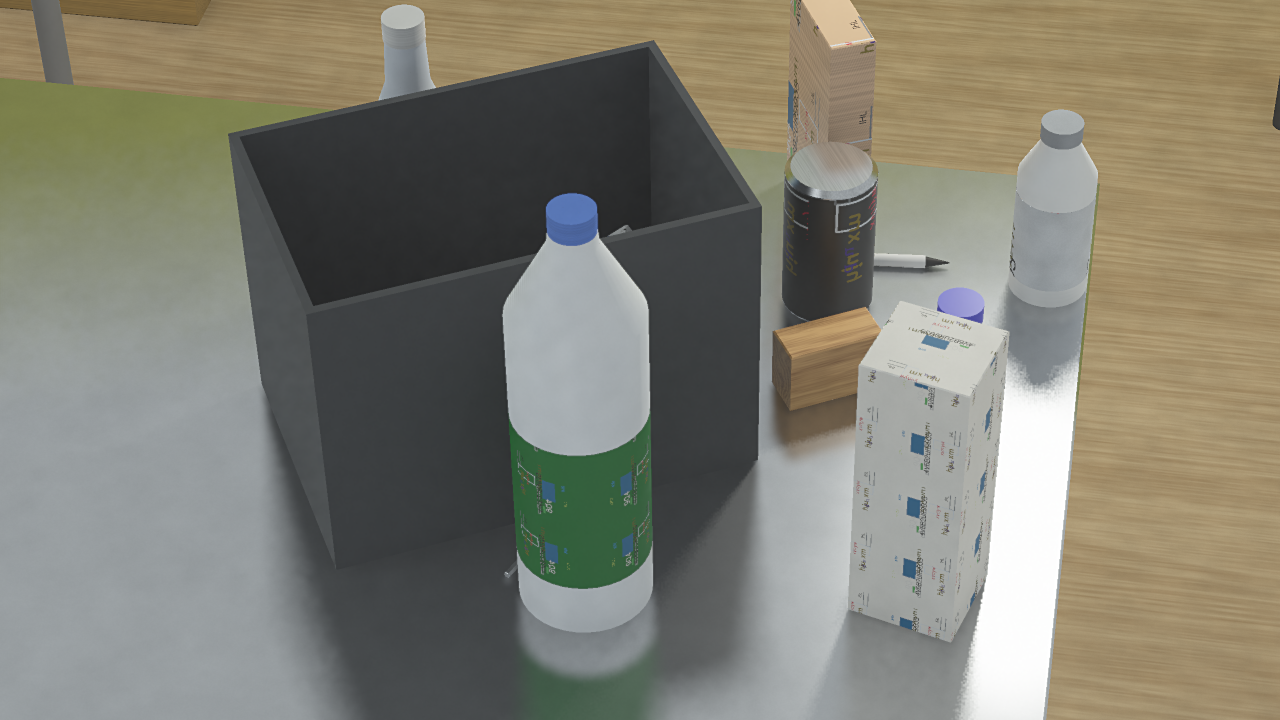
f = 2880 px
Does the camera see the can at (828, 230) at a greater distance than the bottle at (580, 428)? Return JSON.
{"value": true}
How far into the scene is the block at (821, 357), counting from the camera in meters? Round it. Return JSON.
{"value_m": 2.0}
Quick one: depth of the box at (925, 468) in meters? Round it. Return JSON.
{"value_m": 1.8}
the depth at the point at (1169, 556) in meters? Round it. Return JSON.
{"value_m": 2.8}
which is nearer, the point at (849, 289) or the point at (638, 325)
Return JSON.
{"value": "point at (638, 325)"}
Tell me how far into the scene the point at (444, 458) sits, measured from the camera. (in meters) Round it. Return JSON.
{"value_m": 1.9}
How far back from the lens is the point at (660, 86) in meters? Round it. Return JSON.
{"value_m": 2.0}
